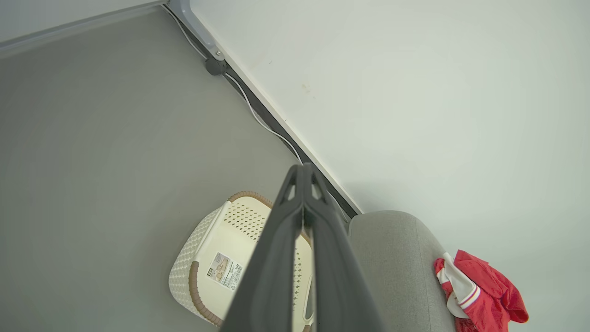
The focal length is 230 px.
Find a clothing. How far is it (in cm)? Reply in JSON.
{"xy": [484, 300], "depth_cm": 45.3}
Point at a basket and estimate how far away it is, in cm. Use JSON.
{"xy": [209, 265], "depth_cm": 45.1}
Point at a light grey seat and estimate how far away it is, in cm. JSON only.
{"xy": [394, 243], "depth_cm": 60.2}
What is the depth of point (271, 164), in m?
0.693
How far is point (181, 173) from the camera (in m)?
0.474
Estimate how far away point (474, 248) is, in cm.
88.8
